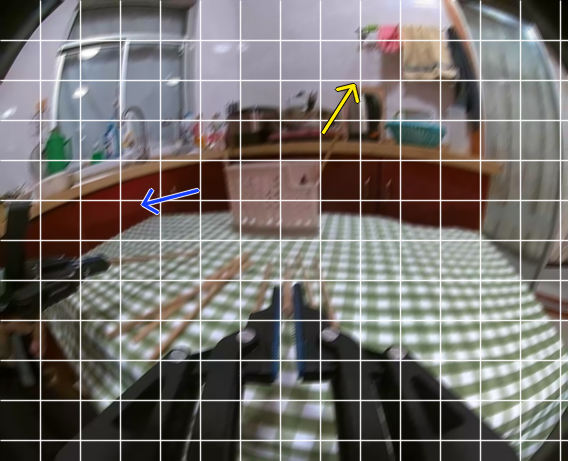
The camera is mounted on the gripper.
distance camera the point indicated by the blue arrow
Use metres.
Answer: 0.724
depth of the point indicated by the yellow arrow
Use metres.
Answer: 1.005
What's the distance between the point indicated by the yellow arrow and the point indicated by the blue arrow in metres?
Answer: 1.263
